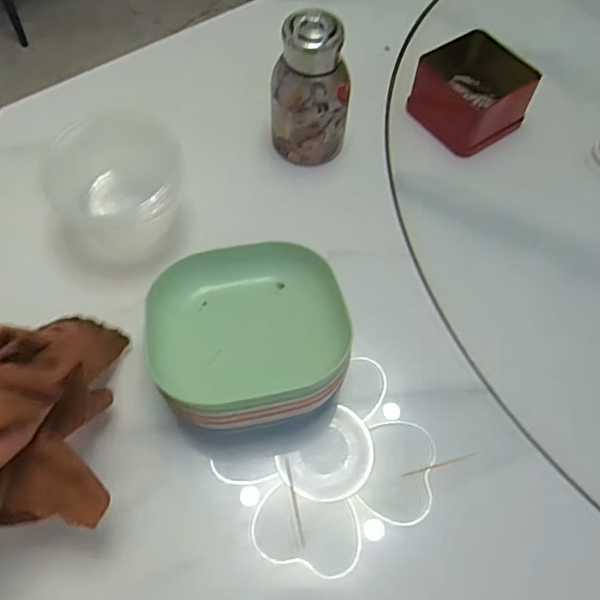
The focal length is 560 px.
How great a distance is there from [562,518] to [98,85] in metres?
0.58

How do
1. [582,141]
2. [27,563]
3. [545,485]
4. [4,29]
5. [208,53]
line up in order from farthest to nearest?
[4,29] → [208,53] → [582,141] → [545,485] → [27,563]

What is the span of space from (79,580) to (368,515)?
20.9 cm

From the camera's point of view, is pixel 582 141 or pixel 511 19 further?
pixel 511 19

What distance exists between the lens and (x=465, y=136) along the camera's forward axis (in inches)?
21.34

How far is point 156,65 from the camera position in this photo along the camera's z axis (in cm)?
61.1

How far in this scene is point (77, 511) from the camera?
318 mm

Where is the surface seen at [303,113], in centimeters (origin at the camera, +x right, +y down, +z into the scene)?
(0.3, -16.3, 48.7)

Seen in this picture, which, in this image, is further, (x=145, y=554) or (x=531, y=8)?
(x=531, y=8)

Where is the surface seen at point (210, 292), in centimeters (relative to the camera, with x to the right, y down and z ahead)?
(-7.1, -0.6, 43.8)

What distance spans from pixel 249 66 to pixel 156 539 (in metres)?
0.49

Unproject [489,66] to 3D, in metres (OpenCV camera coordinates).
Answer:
(0.197, -0.242, 0.578)

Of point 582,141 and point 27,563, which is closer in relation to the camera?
point 27,563

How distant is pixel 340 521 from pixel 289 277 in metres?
0.19

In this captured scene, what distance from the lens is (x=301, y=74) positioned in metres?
0.47

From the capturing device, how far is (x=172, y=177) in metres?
0.47

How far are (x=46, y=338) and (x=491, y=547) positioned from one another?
0.33 meters

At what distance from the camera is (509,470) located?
1.367 ft

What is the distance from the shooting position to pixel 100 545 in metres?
0.38

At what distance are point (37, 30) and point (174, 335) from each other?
1.64 meters

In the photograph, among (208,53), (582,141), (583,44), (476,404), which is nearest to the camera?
(476,404)

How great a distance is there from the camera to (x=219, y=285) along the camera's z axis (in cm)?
44.0

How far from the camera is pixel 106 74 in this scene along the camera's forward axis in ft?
1.94
